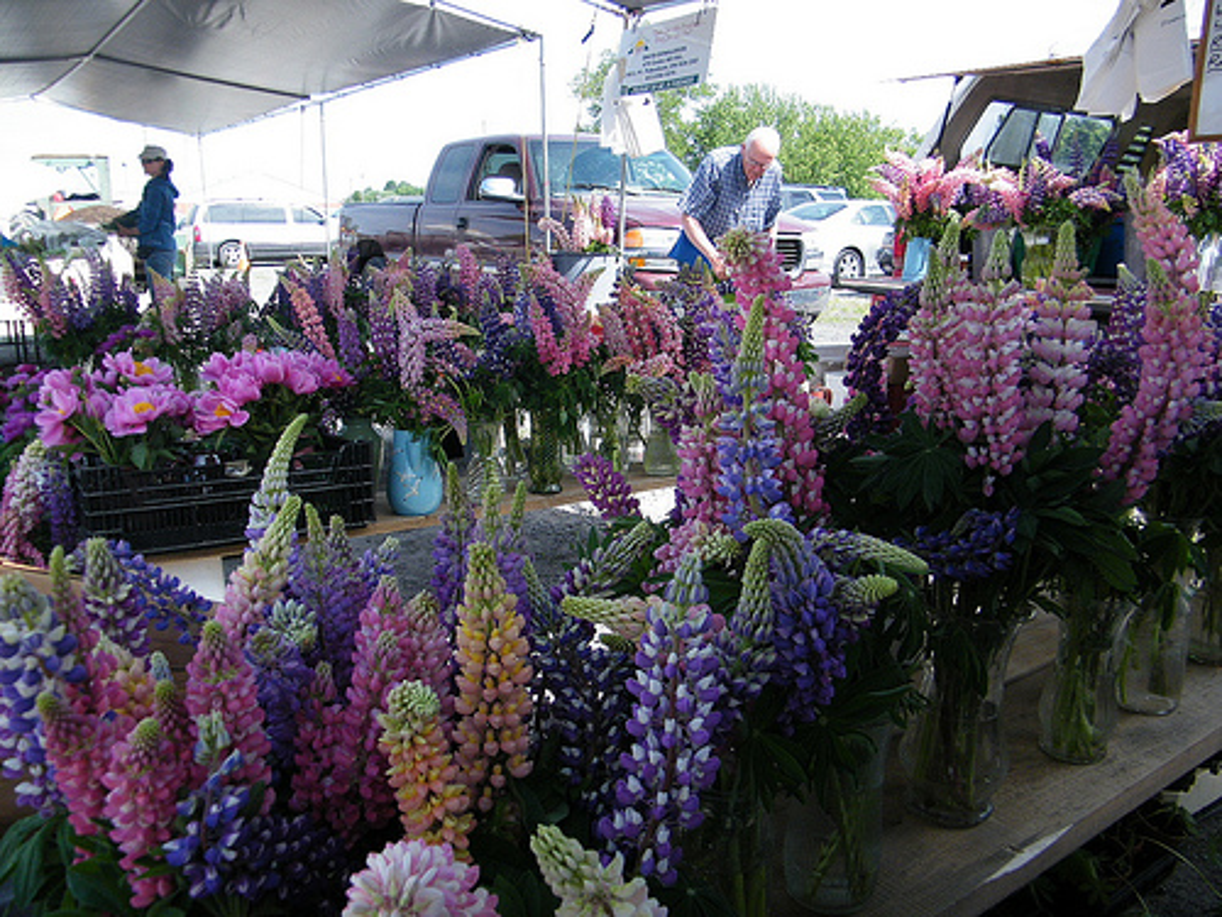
Tell me the width of the blue plastic vase seen at <414, 475> in the real world. (in m) roughly 0.12 m
quick check: the blue plastic vase seen at <414, 475> or the bouquet of flowers seen at <177, 414> closer to cam? the bouquet of flowers
Which would be longer on a tape measure, the blue plastic vase seen at <414, 475> or the bouquet of flowers seen at <177, 414>? the bouquet of flowers
Tell me the distance from the camera to the black plastic crate. (in m) roughly 2.65 m
